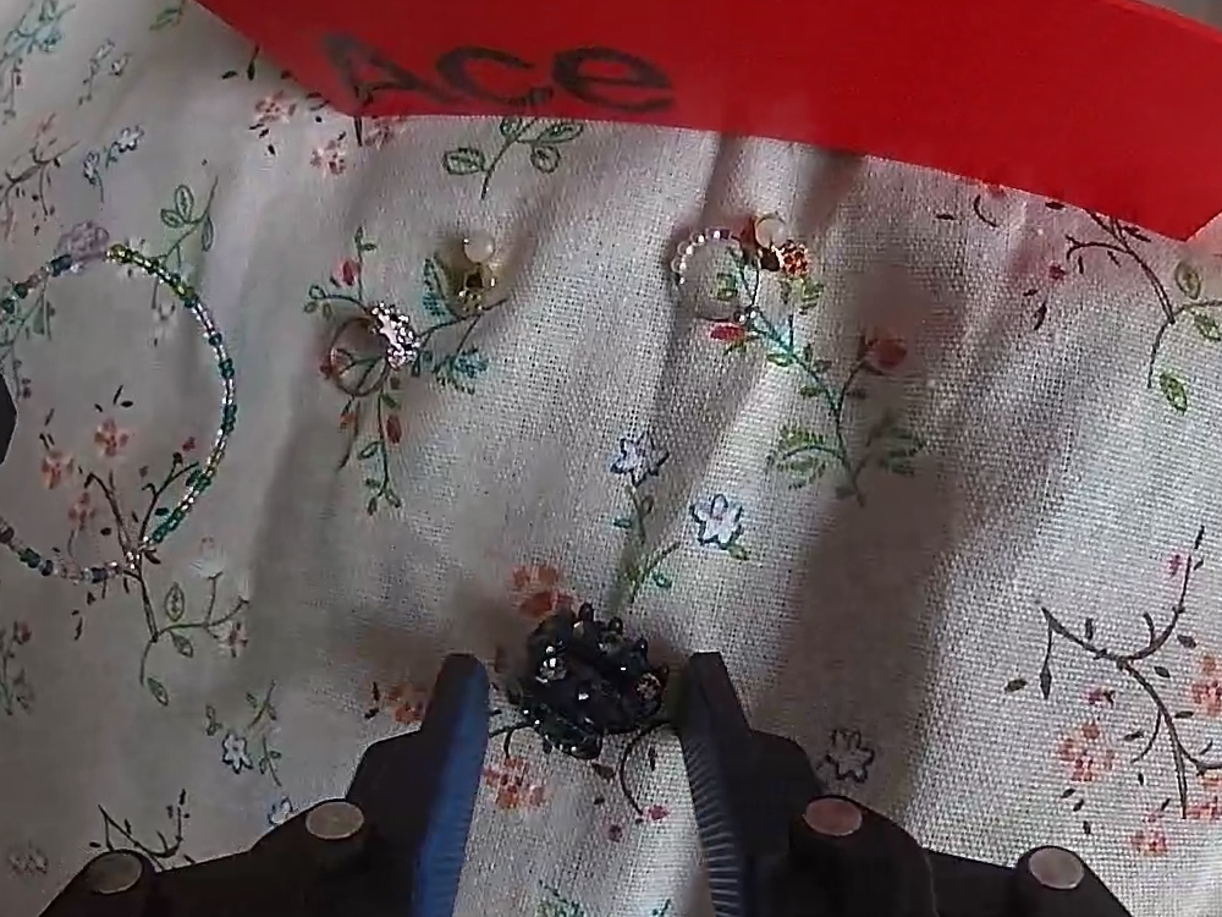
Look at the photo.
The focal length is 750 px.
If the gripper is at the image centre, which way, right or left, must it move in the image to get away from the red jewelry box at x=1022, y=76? left
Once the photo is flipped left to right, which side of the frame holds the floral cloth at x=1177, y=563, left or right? left
